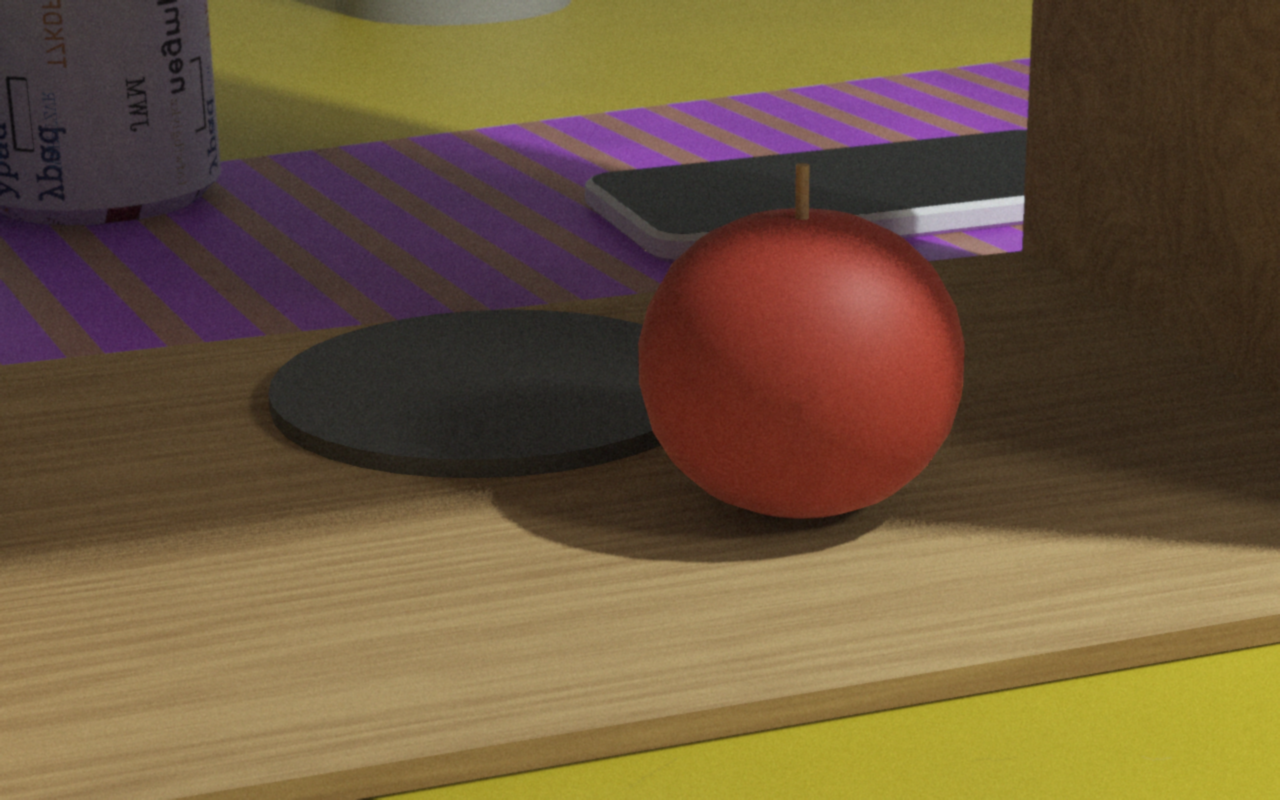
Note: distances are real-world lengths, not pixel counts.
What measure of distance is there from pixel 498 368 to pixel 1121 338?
14.6cm

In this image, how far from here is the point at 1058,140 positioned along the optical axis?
0.588 meters

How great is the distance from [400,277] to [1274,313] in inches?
9.07

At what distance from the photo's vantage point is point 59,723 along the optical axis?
0.375 metres

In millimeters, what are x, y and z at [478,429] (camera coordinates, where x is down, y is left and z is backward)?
(6, 33, -485)

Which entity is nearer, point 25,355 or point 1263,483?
point 1263,483

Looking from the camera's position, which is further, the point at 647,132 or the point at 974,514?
the point at 647,132

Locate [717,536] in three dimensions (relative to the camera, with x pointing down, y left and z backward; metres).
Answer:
(0.026, -0.015, -0.441)

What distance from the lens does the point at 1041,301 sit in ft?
1.881

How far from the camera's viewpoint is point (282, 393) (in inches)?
19.98

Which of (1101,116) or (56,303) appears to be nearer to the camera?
(1101,116)

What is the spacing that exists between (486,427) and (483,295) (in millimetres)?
121

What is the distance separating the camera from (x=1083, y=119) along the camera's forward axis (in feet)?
1.884

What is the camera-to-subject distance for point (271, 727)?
14.68 inches

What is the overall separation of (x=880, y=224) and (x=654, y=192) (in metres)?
0.067

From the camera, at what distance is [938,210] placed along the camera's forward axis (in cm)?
64.6

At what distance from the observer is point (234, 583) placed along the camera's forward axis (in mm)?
425
